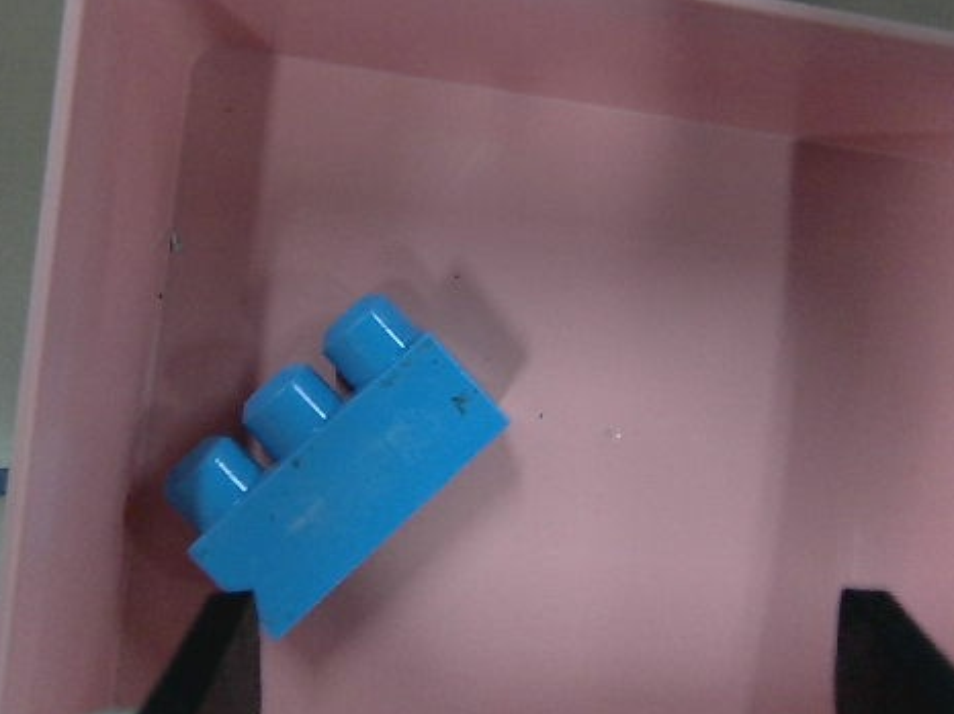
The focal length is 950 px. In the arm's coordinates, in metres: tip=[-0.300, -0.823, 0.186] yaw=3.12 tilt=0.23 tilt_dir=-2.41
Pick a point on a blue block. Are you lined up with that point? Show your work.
Blue block: at (287, 526)
Where the gripper would land: (453, 468)
Gap right in the picture ≈ -0.051 m
Gap up in the picture ≈ -0.015 m
Picture right, in the arm's axes = (cos(yaw), sin(yaw)) = (cos(3.12), sin(3.12)) = (-1.000, 0.022)
Picture up, in the arm's axes = (-sin(yaw), cos(yaw)) = (-0.022, -1.000)
Move = gap right × picture right + gap up × picture up = -0.051 × (-1.000, 0.022) + (-0.015) × (-0.022, -1.000) = (0.051, 0.014) m
Goal = tip + move = (-0.300, -0.823) + (0.051, 0.014) = (-0.249, -0.809) m
Distance to move = √(0.051² + 0.014²) = 0.053 m
Lined up (within 0.02 m)? 0.053 ≥ 0.02, so no
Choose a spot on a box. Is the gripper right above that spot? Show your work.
Box: at (778, 269)
Where the gripper would land: (453, 468)
Gap right in the picture ≈ 0.134 m
Gap up in the picture ≈ 0.063 m
Picture right, in the arm's axes = (cos(yaw), sin(yaw)) = (cos(3.12), sin(3.12)) = (-1.000, 0.022)
Picture up, in the arm's axes = (-sin(yaw), cos(yaw)) = (-0.022, -1.000)
Move = gap right × picture right + gap up × picture up = 0.134 × (-1.000, 0.022) + 0.063 × (-0.022, -1.000) = (-0.135, -0.060) m
Goal = tip + move = (-0.300, -0.823) + (-0.135, -0.060) = (-0.435, -0.883) m
Distance to move = √((-0.135)² + (-0.060)²) = 0.148 m
Lined up (within 0.02 m)? 0.148 ≥ 0.02, so no
